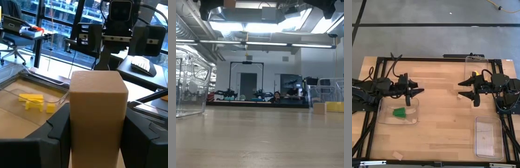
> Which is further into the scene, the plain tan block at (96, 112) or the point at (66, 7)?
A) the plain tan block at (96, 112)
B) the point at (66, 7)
B) the point at (66, 7)
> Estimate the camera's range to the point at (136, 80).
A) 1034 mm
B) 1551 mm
A) 1034 mm
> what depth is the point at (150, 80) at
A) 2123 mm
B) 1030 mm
B) 1030 mm
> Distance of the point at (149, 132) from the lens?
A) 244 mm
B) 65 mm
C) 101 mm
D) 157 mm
B) 65 mm
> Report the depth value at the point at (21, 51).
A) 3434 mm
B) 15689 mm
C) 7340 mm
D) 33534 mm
A) 3434 mm
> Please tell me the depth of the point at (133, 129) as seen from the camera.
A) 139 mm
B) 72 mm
B) 72 mm
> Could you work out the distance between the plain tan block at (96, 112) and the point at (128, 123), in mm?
18 mm
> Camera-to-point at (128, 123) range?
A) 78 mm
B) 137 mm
A) 78 mm
